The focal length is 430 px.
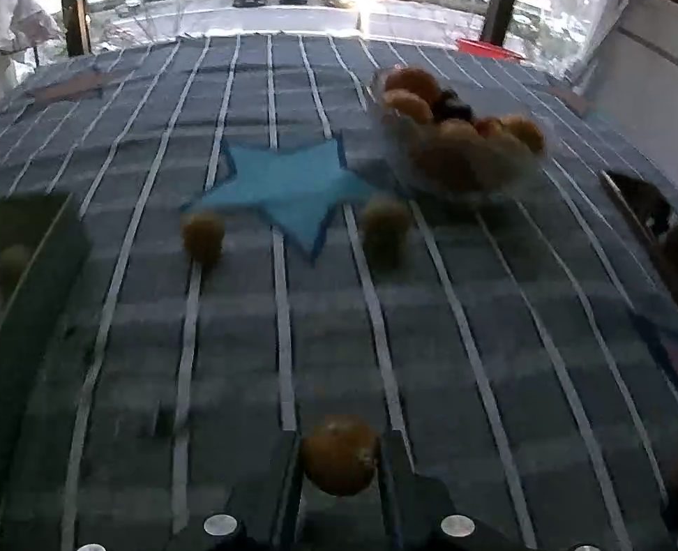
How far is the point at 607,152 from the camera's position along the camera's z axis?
0.378 meters

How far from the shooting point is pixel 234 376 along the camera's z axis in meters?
0.157

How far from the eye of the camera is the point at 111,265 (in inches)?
7.61

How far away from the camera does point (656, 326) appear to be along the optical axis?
20.0cm

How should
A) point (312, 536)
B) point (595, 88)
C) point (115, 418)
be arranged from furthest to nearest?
point (595, 88)
point (115, 418)
point (312, 536)

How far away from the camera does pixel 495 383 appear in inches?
6.53

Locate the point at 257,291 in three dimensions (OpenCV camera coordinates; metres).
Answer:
(-0.036, 0.007, 0.189)

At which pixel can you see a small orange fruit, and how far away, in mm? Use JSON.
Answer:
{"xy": [340, 455], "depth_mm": 105}

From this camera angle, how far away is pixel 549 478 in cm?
13.6

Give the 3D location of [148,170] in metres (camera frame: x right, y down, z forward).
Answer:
(-0.123, -0.071, 0.257)

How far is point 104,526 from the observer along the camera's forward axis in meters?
0.108

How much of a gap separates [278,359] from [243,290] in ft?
0.133

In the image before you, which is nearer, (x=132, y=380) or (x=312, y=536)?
(x=312, y=536)

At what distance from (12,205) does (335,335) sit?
0.182m

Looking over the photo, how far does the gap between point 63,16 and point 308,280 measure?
1.816 meters

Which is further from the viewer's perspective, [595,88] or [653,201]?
[595,88]

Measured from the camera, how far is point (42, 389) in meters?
0.140

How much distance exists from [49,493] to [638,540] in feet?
0.741
